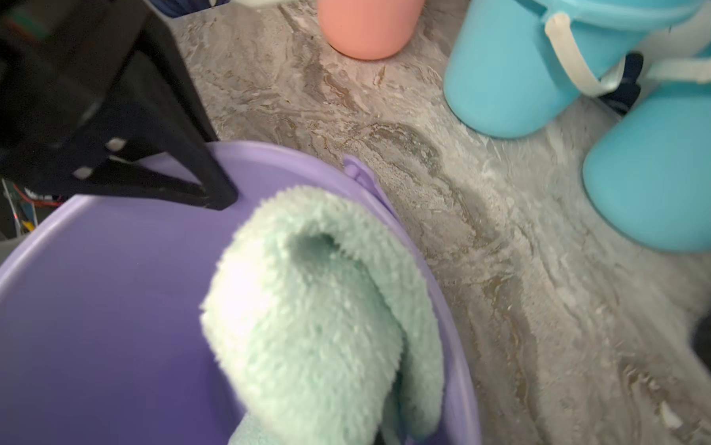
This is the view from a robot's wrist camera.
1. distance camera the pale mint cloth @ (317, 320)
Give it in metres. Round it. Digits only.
0.06
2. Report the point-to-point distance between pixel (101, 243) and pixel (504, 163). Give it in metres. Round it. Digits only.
0.46
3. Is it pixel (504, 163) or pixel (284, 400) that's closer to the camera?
pixel (284, 400)
